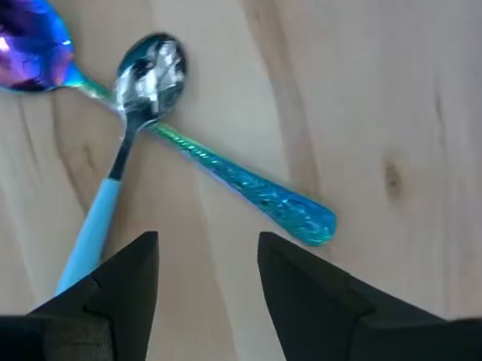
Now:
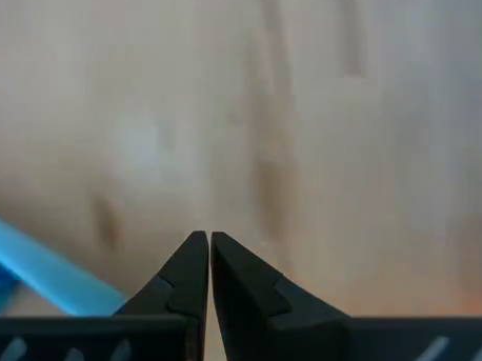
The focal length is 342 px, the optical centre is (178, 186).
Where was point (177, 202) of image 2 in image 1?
[451, 164]
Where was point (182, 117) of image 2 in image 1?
[456, 95]
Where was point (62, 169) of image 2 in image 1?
[367, 144]
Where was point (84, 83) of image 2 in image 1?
[381, 78]
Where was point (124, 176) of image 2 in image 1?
[411, 146]
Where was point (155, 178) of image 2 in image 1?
[434, 146]
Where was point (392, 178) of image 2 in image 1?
out of view
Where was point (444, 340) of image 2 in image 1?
on the gripper
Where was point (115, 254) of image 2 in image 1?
[404, 205]
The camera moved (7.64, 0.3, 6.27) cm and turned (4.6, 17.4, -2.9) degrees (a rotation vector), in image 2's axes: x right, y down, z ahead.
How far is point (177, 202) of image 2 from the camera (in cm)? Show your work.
In image 1: (451, 164)
Lens distortion: small
Without the rotation = (451, 164) rotated by (-4.6, -17.4, 2.9) degrees = (311, 202)
Disparity in x = 311 - 177 = 134 px
Pixels from centre = 311 - 178 = 133 px
Depth = (focal length × move right - pixels from centre × move ahead) / disparity = (342 × 7.64 - 133 × 6.27) / 134 = (2612.88 - 833.91) / 134 = 1778.97 / 134 = 13.3 cm
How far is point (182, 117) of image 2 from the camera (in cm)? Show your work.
In image 1: (456, 95)
Lens distortion: small
Without the rotation = (456, 95) rotated by (-4.6, -17.4, 2.9) degrees = (314, 146)
Disparity in x = 314 - 182 = 132 px
Pixels from centre = 314 - 178 = 136 px
Depth = (focal length × move right - pixels from centre × move ahead) / disparity = (342 × 7.64 - 136 × 6.27) / 132 = (2612.88 - 852.72) / 132 = 1760.16 / 132 = 13.3 cm
